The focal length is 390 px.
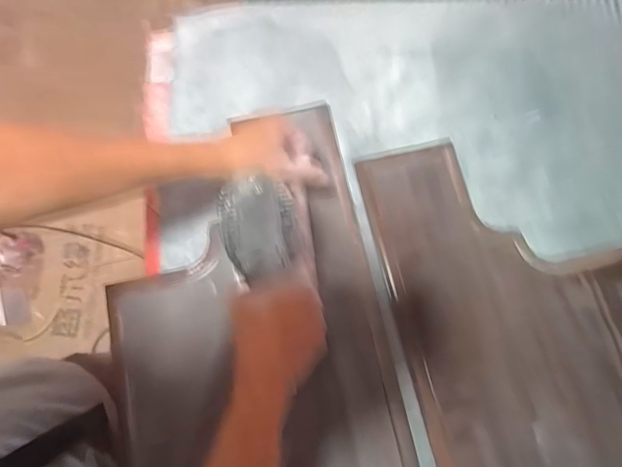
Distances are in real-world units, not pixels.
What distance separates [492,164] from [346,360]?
383 millimetres

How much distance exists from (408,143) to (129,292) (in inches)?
18.86

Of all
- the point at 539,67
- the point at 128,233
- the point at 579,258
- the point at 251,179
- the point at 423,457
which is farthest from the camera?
the point at 128,233

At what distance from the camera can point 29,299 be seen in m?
1.286

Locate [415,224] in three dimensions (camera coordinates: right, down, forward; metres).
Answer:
(0.162, -0.014, 0.609)

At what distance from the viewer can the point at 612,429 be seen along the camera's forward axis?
1.670ft

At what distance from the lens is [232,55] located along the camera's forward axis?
656 mm

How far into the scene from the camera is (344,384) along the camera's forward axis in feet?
1.913

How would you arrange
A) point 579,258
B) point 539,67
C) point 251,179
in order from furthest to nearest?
1. point 539,67
2. point 579,258
3. point 251,179

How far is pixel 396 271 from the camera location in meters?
0.610

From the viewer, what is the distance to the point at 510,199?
1.997 ft

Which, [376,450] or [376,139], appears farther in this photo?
[376,139]

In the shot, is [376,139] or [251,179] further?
[376,139]

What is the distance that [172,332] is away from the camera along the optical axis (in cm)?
57.0

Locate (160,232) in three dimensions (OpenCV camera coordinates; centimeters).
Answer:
(-22.9, -0.2, 59.6)

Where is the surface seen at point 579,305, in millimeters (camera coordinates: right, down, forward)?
(388, 104, 566)

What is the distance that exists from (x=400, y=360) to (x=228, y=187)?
0.371 metres

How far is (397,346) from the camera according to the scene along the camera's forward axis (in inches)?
23.38

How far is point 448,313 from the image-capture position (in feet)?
1.950

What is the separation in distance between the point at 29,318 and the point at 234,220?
4.081 feet

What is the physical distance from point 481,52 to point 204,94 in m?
0.478

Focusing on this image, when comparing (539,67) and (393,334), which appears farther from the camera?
(539,67)

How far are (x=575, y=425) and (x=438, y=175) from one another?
0.385m
